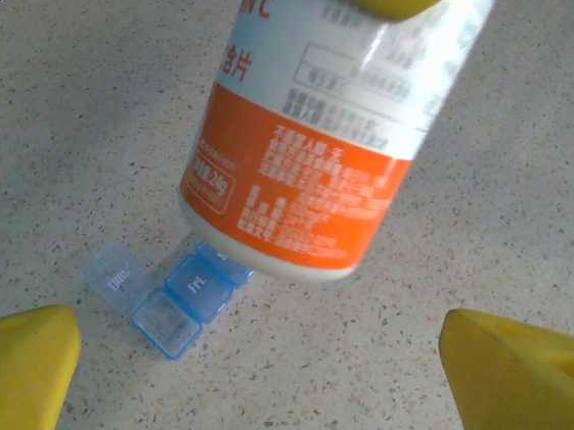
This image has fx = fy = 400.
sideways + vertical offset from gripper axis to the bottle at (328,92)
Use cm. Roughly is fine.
Aligning the claw with the bottle at (328,92) in the gripper's own frame takes 1 cm to the right and 6 cm up.
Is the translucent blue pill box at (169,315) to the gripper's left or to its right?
Aligning the TCP with the translucent blue pill box at (169,315) requires a shift to the left.
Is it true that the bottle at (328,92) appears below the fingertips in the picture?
No.
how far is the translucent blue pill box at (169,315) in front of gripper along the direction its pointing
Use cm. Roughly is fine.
Only counting the approach direction, the translucent blue pill box at (169,315) is forward of the fingertip plane by 11 cm.
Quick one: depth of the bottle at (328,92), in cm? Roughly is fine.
Looking through the camera, the bottle at (328,92) is about 6 cm away.
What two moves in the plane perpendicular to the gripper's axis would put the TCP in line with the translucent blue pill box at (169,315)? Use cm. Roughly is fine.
The alignment correction needed for the translucent blue pill box at (169,315) in the gripper's own frame is 5 cm to the left and 11 cm down.
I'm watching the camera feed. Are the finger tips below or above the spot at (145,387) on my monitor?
In the 2D image, the finger tips are above the spot at (145,387).
